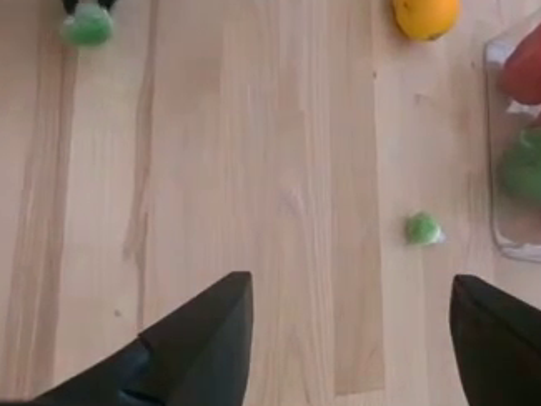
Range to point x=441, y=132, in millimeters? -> ~490 millimeters
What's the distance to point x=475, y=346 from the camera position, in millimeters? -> ~91 millimeters
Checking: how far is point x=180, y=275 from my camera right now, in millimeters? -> ~343 millimeters
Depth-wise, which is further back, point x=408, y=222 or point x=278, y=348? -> Point x=408, y=222
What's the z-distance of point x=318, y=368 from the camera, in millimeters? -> ~383 millimeters
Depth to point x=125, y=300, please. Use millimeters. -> ~324 millimeters
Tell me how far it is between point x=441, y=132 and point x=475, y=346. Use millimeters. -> ~428 millimeters
